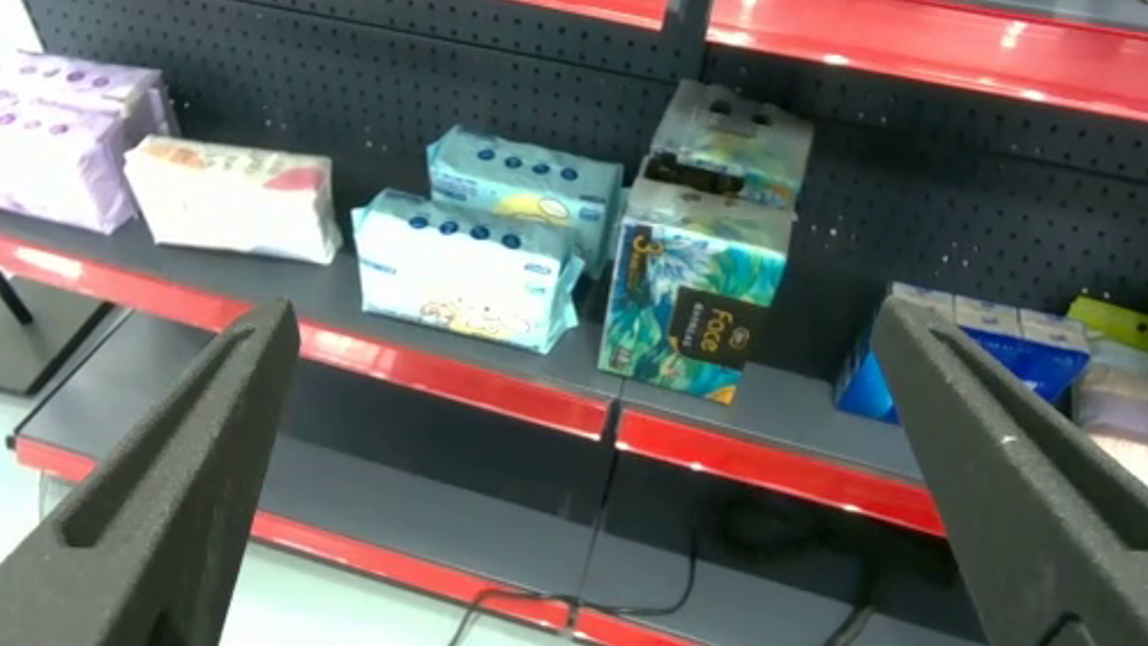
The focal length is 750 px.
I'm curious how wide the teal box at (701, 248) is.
5.1 in
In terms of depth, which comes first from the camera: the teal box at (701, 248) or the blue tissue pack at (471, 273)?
the teal box
